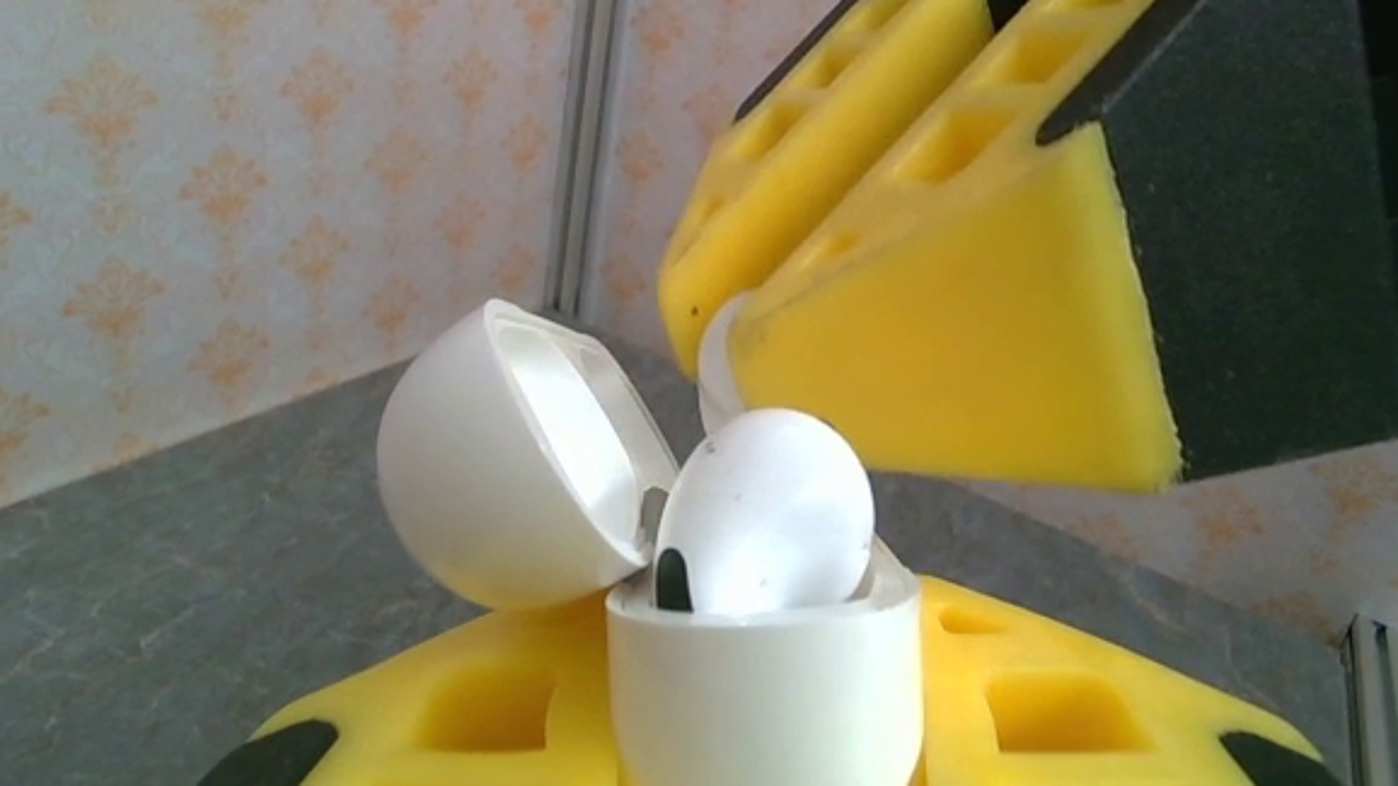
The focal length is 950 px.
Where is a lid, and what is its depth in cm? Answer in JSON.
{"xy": [509, 451], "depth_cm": 6.2}
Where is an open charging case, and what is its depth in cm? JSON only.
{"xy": [763, 704], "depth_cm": 5.4}
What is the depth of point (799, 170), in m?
0.113
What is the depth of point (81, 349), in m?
0.576
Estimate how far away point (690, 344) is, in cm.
11.0
